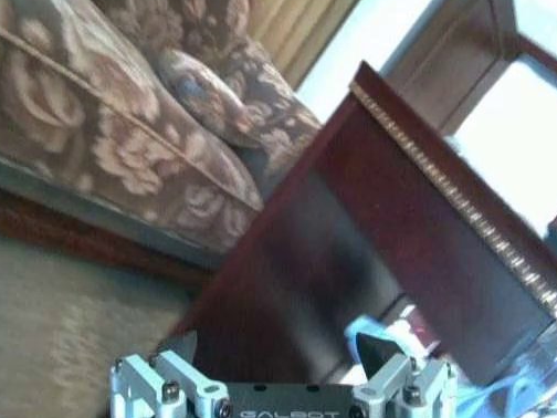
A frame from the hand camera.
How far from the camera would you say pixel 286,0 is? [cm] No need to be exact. 283 cm
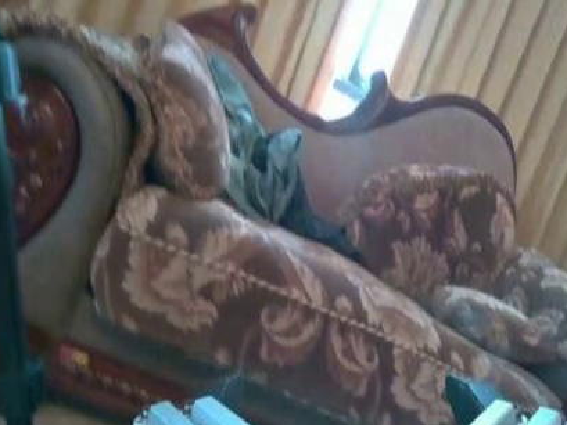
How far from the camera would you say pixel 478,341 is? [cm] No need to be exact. 127 cm
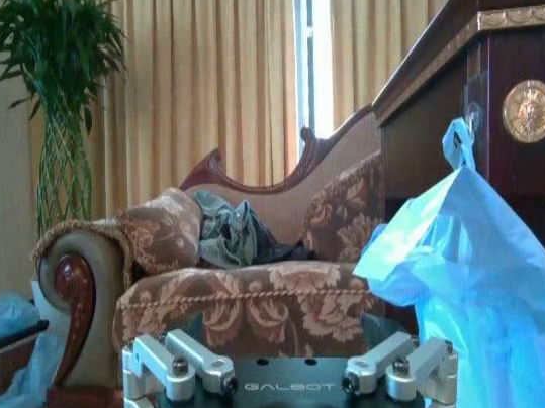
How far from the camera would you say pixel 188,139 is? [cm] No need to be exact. 266 cm
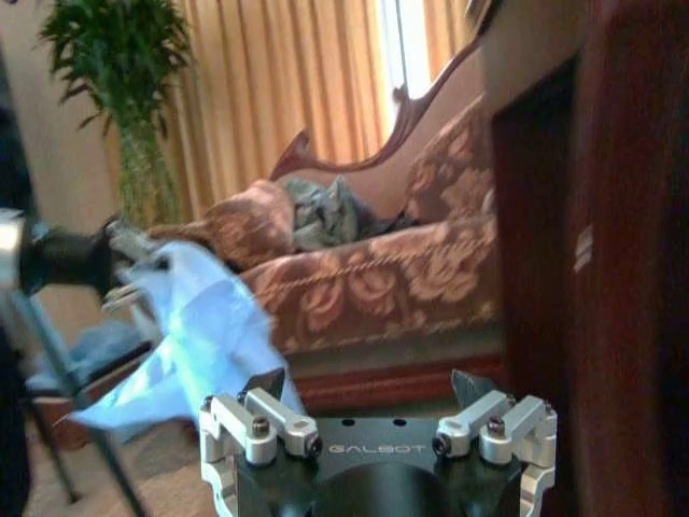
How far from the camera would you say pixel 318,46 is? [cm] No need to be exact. 243 cm
